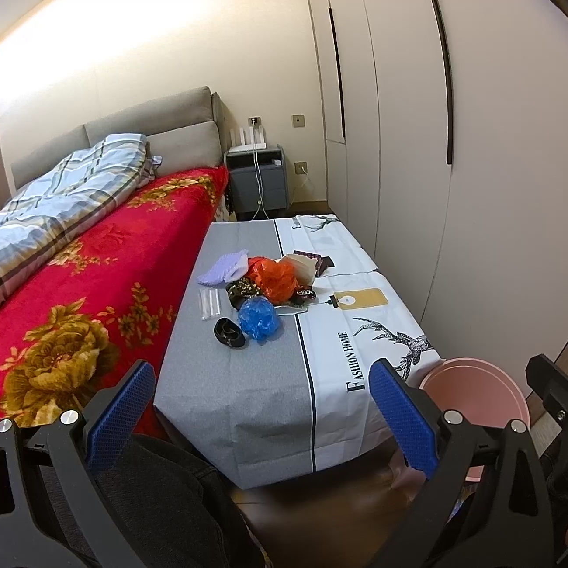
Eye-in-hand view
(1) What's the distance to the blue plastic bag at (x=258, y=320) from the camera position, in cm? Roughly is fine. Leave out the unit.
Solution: 46
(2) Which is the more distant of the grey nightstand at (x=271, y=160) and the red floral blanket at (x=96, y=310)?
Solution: grey nightstand
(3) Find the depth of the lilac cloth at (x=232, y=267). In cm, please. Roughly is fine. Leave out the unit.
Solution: 62
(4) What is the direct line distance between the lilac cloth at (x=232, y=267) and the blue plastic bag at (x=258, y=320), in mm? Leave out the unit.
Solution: 197
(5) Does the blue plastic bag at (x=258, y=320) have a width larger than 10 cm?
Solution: No.
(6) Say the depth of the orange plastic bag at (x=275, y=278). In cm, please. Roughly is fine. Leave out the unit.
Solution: 49
